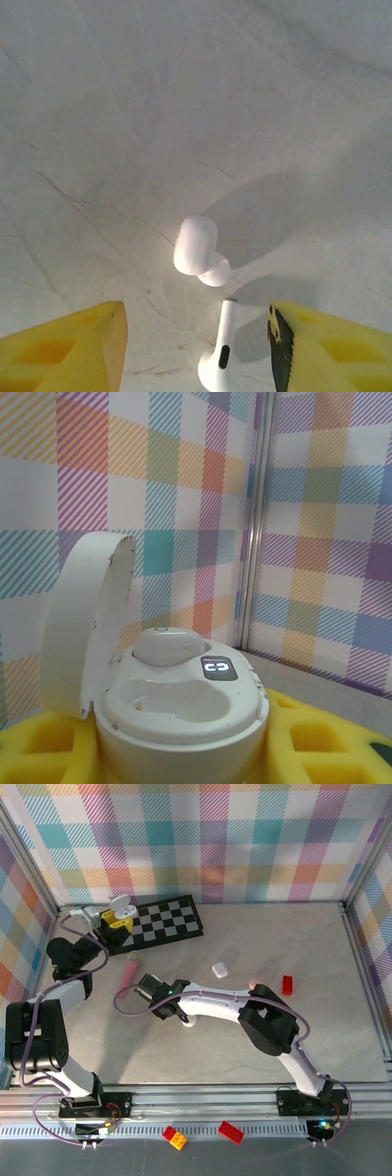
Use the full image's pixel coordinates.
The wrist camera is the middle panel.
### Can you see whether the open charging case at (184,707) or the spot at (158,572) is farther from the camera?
the spot at (158,572)

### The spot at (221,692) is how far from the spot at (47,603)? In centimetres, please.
about 43.9 centimeters

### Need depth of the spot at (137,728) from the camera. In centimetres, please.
about 5.9 centimeters

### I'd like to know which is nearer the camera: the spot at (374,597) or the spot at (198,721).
the spot at (198,721)

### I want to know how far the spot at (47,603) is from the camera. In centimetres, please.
about 45.2 centimeters

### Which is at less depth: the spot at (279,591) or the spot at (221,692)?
the spot at (221,692)

